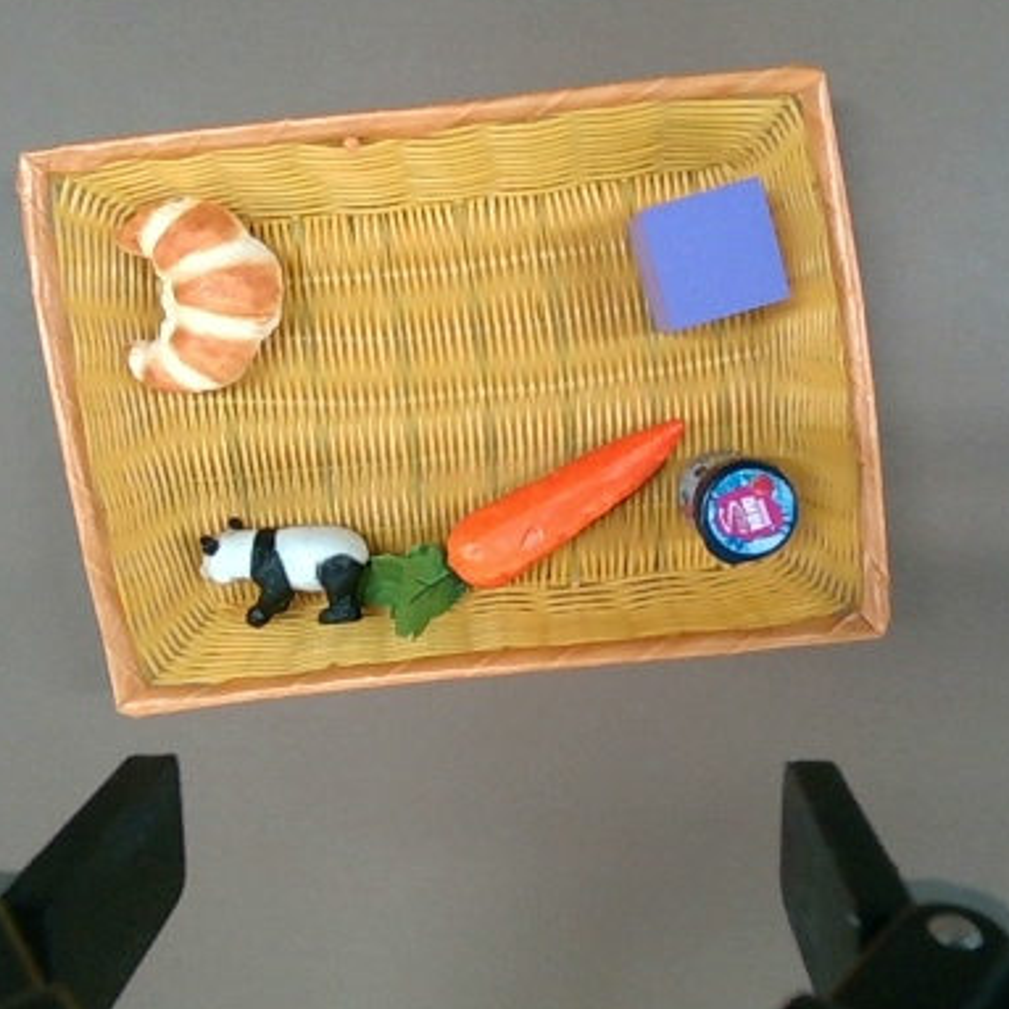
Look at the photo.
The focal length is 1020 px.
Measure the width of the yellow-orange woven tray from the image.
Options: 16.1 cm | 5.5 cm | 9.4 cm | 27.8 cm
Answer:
27.8 cm
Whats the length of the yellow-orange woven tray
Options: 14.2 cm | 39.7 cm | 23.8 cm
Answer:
39.7 cm
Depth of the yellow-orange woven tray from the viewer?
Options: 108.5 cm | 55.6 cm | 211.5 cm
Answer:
55.6 cm
